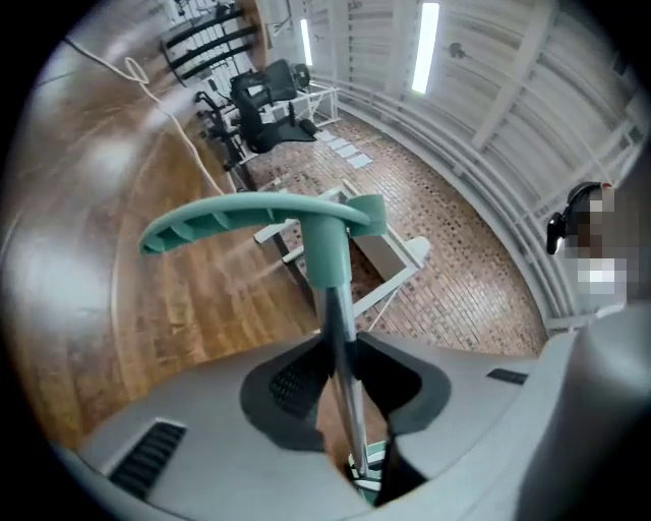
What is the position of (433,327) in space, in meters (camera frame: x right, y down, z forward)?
(0.916, 0.643, 1.184)

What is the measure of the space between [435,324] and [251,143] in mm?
2357

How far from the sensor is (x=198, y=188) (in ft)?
1.530

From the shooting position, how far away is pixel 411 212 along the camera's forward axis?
154.6cm

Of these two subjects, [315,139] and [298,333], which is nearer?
[298,333]

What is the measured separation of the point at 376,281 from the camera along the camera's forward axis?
1341 mm

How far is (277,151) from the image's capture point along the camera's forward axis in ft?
6.589

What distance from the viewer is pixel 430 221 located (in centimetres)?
150.1

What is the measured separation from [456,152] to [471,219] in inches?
34.73

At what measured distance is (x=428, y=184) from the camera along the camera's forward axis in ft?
5.418

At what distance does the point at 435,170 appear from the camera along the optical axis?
172.6cm

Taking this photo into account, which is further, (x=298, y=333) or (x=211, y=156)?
(x=211, y=156)

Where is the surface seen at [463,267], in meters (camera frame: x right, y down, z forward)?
(1.363, 0.105, 1.326)

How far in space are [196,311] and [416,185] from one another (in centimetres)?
215.8

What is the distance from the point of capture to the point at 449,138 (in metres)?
1.424

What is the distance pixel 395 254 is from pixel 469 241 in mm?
1307

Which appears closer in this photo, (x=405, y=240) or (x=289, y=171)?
(x=405, y=240)

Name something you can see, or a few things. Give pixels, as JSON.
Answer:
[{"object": "teal grip", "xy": [270, 219]}, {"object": "pole", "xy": [344, 377]}]
